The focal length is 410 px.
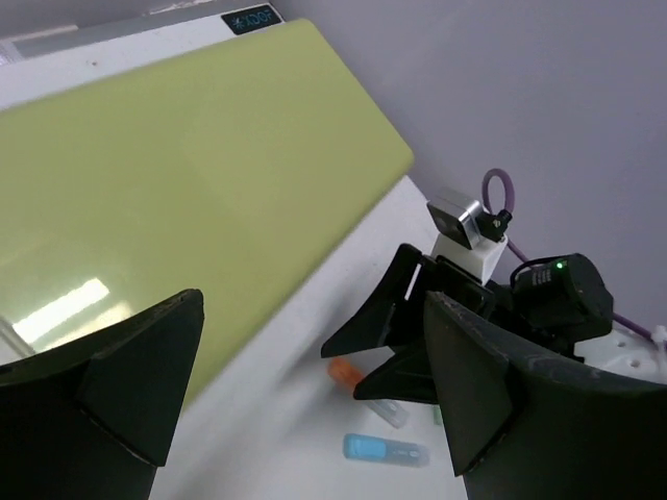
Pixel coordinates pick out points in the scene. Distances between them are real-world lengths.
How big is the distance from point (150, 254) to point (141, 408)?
0.299ft

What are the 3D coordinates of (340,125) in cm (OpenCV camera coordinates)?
(1.0, -8.9, 28.4)

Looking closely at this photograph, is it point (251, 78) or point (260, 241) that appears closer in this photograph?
point (260, 241)

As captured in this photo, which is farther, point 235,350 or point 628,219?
point 628,219

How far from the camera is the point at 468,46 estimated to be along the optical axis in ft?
1.850

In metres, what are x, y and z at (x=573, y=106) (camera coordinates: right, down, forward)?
(0.330, -0.196, 0.539)

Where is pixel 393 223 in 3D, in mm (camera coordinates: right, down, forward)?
(101, -45, 611)

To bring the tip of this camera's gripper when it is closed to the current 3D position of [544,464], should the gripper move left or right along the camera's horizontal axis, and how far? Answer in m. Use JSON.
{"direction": "right", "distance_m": 0.042}

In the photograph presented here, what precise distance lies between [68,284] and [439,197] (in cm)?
26.5

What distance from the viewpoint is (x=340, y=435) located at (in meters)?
0.435

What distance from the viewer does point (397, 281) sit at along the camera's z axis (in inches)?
13.94

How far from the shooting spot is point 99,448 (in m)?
0.084

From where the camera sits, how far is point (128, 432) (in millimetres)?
96

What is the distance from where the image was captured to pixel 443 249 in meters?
0.346

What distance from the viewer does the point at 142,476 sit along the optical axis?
0.337 ft

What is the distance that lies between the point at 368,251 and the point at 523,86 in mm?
311

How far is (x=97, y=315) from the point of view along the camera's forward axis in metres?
0.158

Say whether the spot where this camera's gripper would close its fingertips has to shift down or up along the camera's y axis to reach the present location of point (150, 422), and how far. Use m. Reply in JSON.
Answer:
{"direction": "down", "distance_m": 0.028}

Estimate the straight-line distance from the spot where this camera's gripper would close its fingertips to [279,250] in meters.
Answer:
0.075

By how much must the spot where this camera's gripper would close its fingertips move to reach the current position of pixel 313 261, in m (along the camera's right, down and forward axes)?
(-0.002, -0.012, 0.083)

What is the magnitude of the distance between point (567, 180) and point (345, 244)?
34.5 centimetres

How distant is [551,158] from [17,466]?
2.191ft

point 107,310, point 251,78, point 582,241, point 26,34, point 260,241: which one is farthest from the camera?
point 582,241

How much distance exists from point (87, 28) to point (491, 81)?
0.515 m

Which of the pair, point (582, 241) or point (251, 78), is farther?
point (582, 241)

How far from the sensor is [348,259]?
20.99 inches

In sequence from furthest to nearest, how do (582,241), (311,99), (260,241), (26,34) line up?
(582,241), (26,34), (311,99), (260,241)
